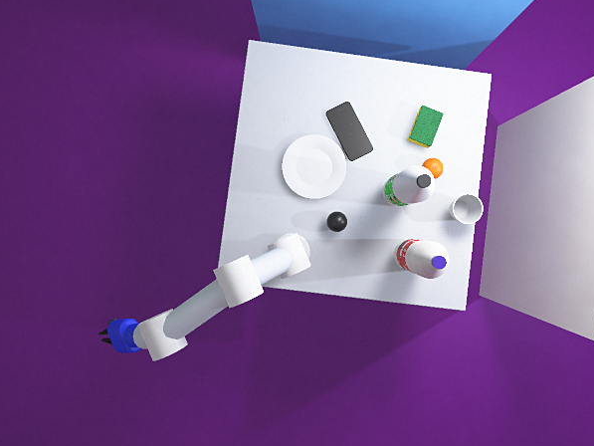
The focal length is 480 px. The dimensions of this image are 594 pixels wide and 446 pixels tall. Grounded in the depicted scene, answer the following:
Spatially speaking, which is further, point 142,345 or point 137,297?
point 137,297

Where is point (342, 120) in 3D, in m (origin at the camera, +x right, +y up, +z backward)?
(0.129, 0.289, -1.349)

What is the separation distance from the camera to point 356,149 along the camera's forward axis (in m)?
1.347

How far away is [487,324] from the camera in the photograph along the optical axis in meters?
1.951

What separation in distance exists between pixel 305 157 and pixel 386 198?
25.3 centimetres

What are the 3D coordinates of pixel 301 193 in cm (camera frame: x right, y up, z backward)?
(1.5, 8.3, -134.3)

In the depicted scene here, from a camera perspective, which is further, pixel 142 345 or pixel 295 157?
pixel 295 157

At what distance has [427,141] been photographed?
131.5 cm

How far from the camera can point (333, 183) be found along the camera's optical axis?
52.92 inches

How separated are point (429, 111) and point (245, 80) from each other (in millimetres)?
524

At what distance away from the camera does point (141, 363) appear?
1976 mm

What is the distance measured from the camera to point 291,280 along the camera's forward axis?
1.357m

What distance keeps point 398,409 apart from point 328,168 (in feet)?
3.722

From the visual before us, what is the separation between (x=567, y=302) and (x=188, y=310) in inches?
39.57

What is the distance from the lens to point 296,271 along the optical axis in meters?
1.139

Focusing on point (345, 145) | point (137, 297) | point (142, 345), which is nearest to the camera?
point (142, 345)

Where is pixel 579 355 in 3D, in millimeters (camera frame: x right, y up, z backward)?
(1166, -548, -1943)

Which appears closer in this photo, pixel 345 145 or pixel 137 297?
pixel 345 145

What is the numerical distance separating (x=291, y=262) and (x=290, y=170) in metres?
0.317

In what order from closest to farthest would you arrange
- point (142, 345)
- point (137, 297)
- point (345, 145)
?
point (142, 345), point (345, 145), point (137, 297)

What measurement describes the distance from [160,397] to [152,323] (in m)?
1.048

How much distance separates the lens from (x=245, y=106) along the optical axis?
1.362 metres

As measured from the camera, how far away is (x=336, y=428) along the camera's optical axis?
77.17 inches
